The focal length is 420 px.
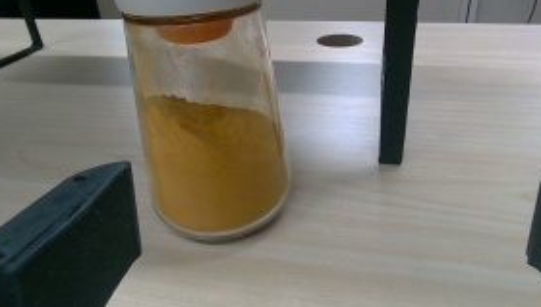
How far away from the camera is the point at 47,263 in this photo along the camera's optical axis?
0.065 meters

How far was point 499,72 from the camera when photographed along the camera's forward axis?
0.421 m

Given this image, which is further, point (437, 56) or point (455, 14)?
point (455, 14)

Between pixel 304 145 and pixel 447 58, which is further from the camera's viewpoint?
pixel 447 58

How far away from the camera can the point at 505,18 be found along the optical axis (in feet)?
4.473

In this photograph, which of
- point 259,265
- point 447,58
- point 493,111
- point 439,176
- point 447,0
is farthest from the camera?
point 447,0

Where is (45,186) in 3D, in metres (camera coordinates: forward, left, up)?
(0.307, 0.158, -0.023)

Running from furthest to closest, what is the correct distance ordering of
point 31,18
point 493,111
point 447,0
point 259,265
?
1. point 447,0
2. point 31,18
3. point 493,111
4. point 259,265

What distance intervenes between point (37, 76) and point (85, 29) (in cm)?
19.3

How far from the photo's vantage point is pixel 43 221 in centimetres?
7.0

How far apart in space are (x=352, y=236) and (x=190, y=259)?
0.297 ft

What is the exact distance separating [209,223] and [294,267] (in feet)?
0.168

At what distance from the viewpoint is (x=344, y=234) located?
9.42 inches

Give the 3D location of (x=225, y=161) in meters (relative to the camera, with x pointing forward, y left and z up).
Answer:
(0.217, 0.023, -0.004)

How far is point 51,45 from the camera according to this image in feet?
1.991

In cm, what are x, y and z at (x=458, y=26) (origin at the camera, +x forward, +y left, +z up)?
(57.0, -26.4, 17.9)

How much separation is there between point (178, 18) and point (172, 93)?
0.036m

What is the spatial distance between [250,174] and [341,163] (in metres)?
0.100

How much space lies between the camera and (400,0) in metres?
0.230

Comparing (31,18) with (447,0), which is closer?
(31,18)

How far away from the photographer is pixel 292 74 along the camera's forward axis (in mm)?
458

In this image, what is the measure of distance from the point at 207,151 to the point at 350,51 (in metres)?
0.348

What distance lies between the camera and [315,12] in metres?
1.489
